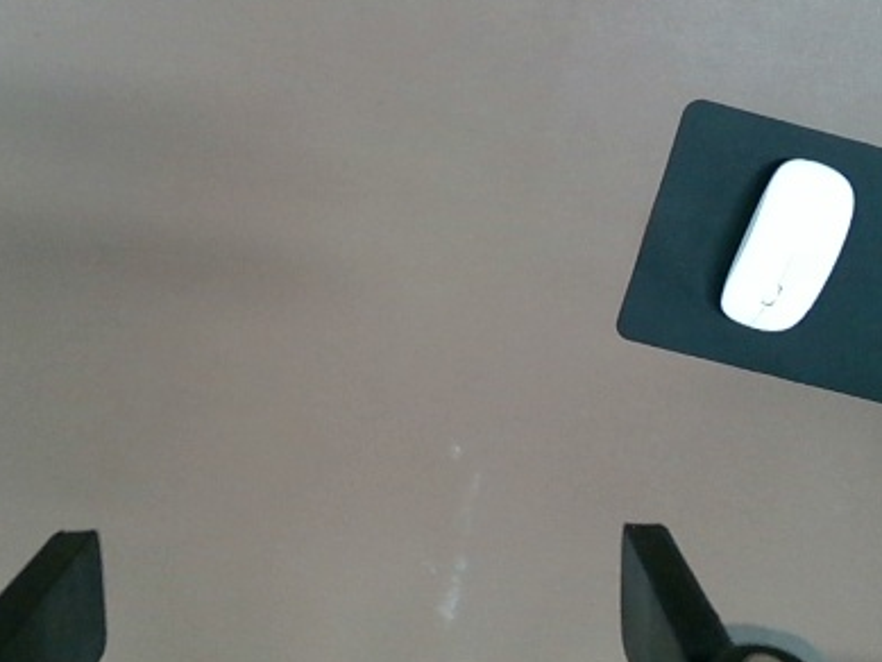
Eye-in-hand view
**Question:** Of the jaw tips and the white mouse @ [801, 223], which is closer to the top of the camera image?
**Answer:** the white mouse @ [801, 223]

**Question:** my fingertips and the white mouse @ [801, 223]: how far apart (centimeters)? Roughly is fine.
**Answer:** around 45 centimeters

